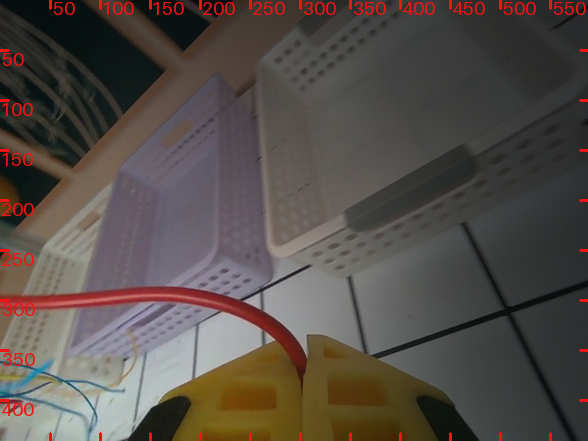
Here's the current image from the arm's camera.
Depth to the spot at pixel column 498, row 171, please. 212 millimeters.
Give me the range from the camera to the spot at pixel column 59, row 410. 509 millimeters.
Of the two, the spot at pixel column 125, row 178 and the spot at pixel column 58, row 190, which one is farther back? The spot at pixel column 58, row 190.
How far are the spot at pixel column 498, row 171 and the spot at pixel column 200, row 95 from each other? 442 millimeters.
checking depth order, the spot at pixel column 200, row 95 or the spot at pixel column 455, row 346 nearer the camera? The spot at pixel column 455, row 346.
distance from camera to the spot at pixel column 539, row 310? 209 millimeters.
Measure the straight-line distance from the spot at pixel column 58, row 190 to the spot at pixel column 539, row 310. 862 millimeters.
